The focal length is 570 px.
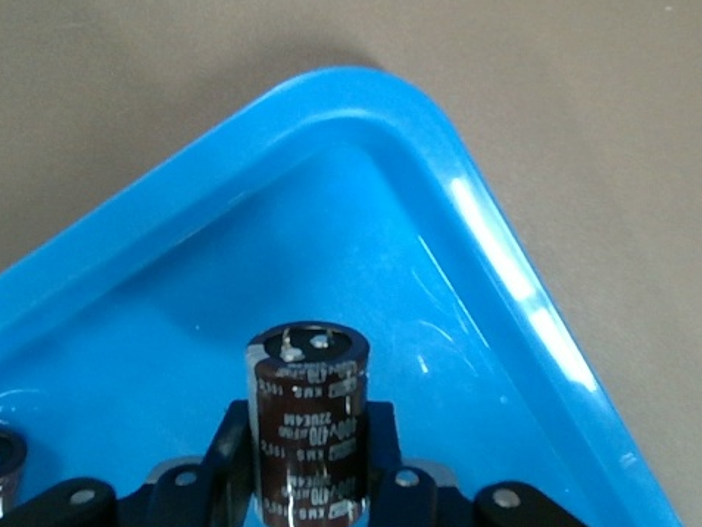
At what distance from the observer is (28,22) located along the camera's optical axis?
17.1 cm

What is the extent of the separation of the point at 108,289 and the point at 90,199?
0.101 ft

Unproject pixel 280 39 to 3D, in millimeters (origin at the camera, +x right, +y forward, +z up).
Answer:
(-22, 177, 71)

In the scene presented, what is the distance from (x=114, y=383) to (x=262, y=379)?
0.102 m

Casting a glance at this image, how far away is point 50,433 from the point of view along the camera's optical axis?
210mm

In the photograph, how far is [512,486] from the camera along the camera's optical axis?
114 mm

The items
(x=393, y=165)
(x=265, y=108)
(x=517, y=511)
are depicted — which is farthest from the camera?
(x=393, y=165)

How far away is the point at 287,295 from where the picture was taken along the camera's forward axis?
200 millimetres

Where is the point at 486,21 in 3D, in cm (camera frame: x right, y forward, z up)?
(4.3, 17.9, 7.8)

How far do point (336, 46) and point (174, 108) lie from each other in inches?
2.19

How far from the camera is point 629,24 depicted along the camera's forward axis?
0.598ft

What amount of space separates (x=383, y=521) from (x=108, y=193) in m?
0.140

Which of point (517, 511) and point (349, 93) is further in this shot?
point (349, 93)

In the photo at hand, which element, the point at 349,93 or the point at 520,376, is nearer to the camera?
the point at 349,93

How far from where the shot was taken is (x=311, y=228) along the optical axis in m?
0.194

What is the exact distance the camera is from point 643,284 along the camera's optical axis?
8.30 inches

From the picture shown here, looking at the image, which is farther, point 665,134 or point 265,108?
point 665,134

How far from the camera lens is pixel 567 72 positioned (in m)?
0.186

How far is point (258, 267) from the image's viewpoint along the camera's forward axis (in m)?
0.196

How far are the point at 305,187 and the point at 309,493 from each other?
3.79 inches

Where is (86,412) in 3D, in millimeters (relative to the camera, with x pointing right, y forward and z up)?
(-97, 209, -54)

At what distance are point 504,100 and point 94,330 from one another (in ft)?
0.527

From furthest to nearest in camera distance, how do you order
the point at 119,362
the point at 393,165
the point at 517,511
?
the point at 119,362 > the point at 393,165 > the point at 517,511
